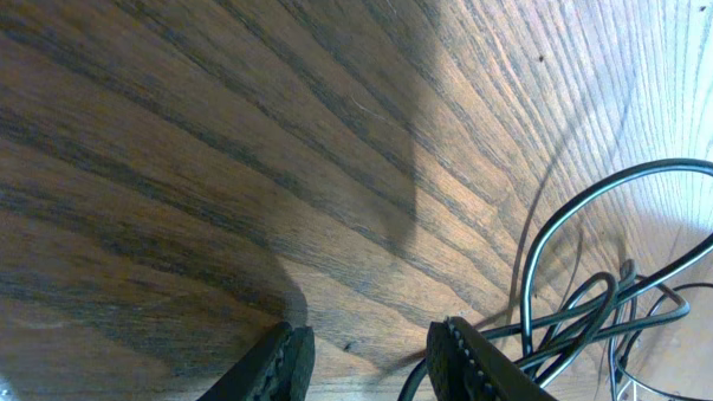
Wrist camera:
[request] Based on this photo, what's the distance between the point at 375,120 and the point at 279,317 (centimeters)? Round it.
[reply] 5 centimeters
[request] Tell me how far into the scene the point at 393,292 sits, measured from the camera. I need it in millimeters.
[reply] 118 millimeters
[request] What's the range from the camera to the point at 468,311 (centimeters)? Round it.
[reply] 15 centimeters
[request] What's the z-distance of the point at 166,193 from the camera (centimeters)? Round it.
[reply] 7 centimeters
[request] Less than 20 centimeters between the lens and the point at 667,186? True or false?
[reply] False
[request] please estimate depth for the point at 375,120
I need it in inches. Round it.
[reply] 4 inches
